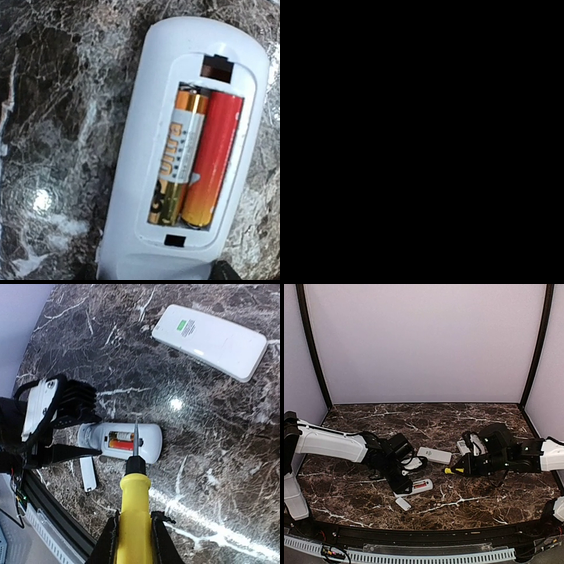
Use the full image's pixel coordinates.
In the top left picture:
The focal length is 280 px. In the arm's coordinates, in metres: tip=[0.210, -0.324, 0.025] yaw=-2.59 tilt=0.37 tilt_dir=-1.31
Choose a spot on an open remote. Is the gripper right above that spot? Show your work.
Open remote: at (164, 41)
Going straight down, the gripper lands at: (155, 275)
Gap right in the picture ≈ 0.003 m
Gap up in the picture ≈ 0.081 m
Picture right, in the arm's axes = (cos(yaw), sin(yaw)) = (cos(-2.59), sin(-2.59)) = (-0.852, -0.524)
Picture up, in the arm's axes = (-sin(yaw), cos(yaw)) = (0.524, -0.852)
Move = gap right * picture right + gap up * picture up = 0.003 * (-0.852, -0.524) + 0.081 * (0.524, -0.852) = (0.040, -0.071) m
Target = tip + move = (0.210, -0.324) + (0.040, -0.071) = (0.250, -0.395) m
Distance to move = sqrt(0.040^2 + (-0.071)^2) = 0.081 m
Lined up (within 0.02 m)? 0.081 >= 0.02, so no
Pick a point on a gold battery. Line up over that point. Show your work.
Gold battery: at (176, 161)
Going straight down, the gripper lands at: (155, 275)
Gap right in the picture ≈ 0.006 m
Gap up in the picture ≈ 0.046 m
Picture right, in the arm's axes = (cos(yaw), sin(yaw)) = (cos(-2.59), sin(-2.59)) = (-0.852, -0.524)
Picture up, in the arm's axes = (-sin(yaw), cos(yaw)) = (0.524, -0.852)
Move = gap right * picture right + gap up * picture up = 0.006 * (-0.852, -0.524) + 0.046 * (0.524, -0.852) = (0.019, -0.042) m
Target = tip + move = (0.210, -0.324) + (0.019, -0.042) = (0.229, -0.366) m
Distance to move = sqrt(0.019^2 + (-0.042)^2) = 0.046 m
Lined up before the move (within 0.02 m)? 0.046 >= 0.02, so no
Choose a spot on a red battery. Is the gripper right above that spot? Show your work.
Red battery: at (213, 153)
Going straight down, the gripper lands at: (155, 275)
Gap right in the picture ≈ 0.016 m
Gap up in the picture ≈ 0.047 m
Picture right, in the arm's axes = (cos(yaw), sin(yaw)) = (cos(-2.59), sin(-2.59)) = (-0.852, -0.524)
Picture up, in the arm's axes = (-sin(yaw), cos(yaw)) = (0.524, -0.852)
Move = gap right * picture right + gap up * picture up = 0.016 * (-0.852, -0.524) + 0.047 * (0.524, -0.852) = (0.011, -0.048) m
Target = tip + move = (0.210, -0.324) + (0.011, -0.048) = (0.221, -0.372) m
Distance to move = sqrt(0.011^2 + (-0.048)^2) = 0.049 m
Lined up (within 0.02 m)? 0.049 >= 0.02, so no
